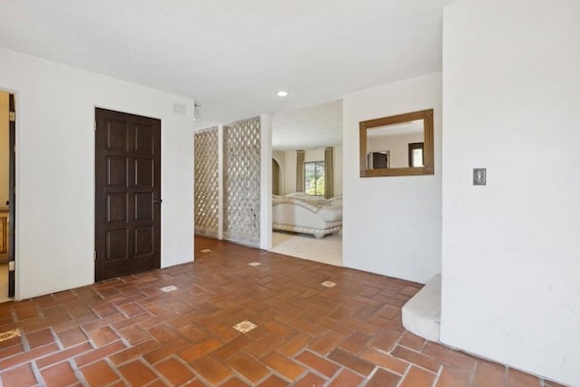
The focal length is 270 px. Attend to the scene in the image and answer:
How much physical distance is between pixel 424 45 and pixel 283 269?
8.98ft

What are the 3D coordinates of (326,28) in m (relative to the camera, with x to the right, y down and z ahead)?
(0.27, -1.23, 2.04)

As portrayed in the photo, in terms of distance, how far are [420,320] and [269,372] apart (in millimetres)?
1095

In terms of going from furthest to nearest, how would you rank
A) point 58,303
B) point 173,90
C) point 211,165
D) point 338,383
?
1. point 211,165
2. point 173,90
3. point 58,303
4. point 338,383

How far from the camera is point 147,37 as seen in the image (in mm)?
2153

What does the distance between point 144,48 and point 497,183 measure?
281 centimetres

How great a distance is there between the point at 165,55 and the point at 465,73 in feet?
7.82

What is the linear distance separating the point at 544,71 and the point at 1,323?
3900mm

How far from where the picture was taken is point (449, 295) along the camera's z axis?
1761mm

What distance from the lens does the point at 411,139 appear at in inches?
119

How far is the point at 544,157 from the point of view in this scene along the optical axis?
1.47 meters

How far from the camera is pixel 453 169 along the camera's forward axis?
1.75 m

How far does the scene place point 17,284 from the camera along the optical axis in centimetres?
246

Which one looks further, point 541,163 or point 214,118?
point 214,118

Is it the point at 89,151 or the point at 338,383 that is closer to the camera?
the point at 338,383

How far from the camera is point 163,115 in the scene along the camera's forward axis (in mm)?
3443

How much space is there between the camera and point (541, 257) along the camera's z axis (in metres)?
1.48

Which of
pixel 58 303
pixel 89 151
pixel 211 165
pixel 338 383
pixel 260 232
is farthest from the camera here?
pixel 211 165

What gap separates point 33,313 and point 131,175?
1.54m

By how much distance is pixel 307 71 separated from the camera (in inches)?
110

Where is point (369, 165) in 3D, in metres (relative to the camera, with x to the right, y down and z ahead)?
(0.97, -0.34, 3.32)

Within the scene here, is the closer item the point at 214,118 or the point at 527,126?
the point at 527,126

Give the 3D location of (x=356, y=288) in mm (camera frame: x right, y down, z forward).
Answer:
(673, 969, 2780)
